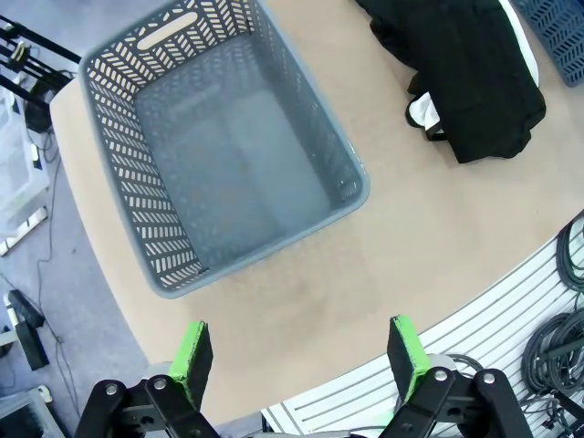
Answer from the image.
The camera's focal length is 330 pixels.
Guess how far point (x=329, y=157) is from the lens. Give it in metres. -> 0.358
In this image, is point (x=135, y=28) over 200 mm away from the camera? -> Yes
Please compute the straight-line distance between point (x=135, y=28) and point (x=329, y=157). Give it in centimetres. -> 27.7
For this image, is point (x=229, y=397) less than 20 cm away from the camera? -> No
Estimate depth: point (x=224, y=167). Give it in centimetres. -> 41.1
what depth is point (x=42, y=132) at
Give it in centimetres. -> 138.8
